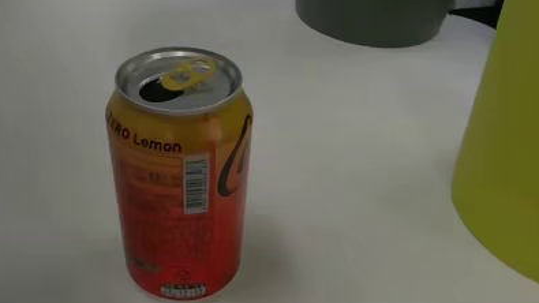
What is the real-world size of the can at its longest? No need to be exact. 127 millimetres.
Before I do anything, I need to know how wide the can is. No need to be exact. 61 millimetres.
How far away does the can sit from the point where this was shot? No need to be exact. 227 millimetres.
